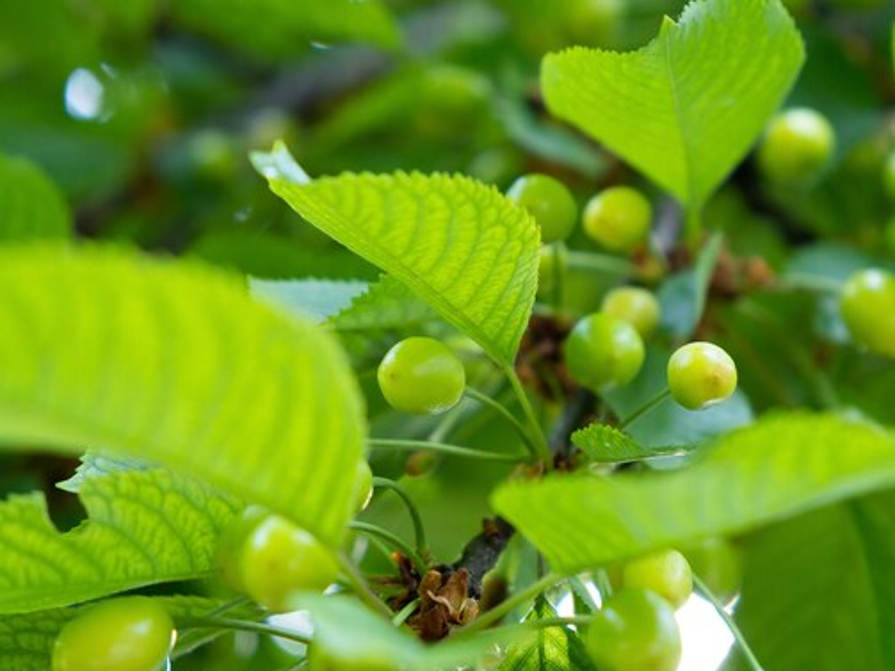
<question>What is the depth value of the point at (661,573) in mm?</question>
<answer>255mm</answer>
<question>how far the young fruit at pixel (112,650) from the cherry stem at pixel (443,449)
Give it in mm.</question>
<answer>62mm</answer>
<question>Need depth of the young fruit at pixel (112,650) from the camera. Give it in mm.</question>
<answer>244mm</answer>
